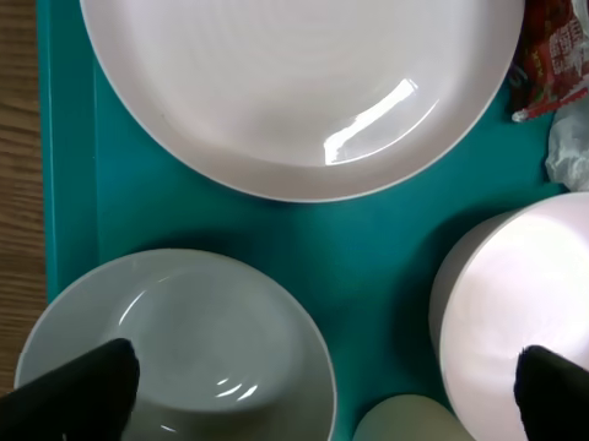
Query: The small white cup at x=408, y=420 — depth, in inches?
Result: 6.9 in.
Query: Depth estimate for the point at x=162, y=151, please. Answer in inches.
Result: 7.5 in.
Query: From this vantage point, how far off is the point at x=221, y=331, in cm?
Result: 19.6 cm.
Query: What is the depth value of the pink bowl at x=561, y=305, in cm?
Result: 19.5 cm.
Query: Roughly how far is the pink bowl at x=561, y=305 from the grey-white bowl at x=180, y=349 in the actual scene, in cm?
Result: 19.5 cm.
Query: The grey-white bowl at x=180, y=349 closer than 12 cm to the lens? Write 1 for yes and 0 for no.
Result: 0
